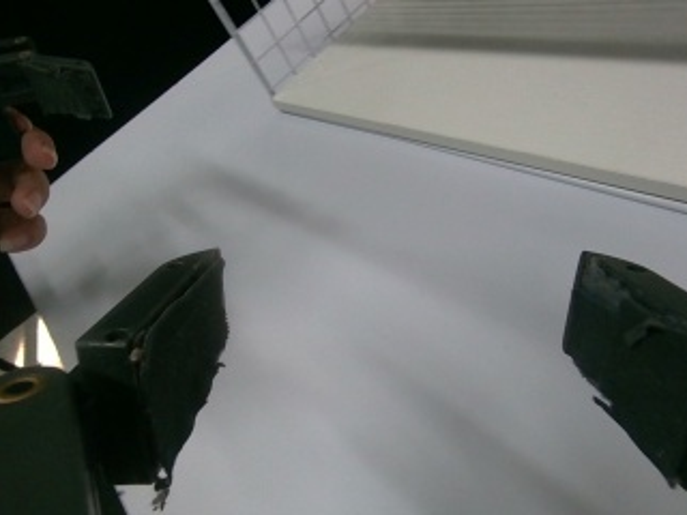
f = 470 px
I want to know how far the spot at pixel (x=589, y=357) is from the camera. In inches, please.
~3.5 in
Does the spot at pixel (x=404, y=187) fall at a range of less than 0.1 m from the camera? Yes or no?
No
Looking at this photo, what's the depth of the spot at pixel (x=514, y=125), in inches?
~9.8 in
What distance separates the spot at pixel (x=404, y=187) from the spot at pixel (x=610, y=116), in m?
~0.111 m
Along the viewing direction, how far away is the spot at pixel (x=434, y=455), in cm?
~17.5 cm
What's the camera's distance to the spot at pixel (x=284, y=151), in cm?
~35.7 cm
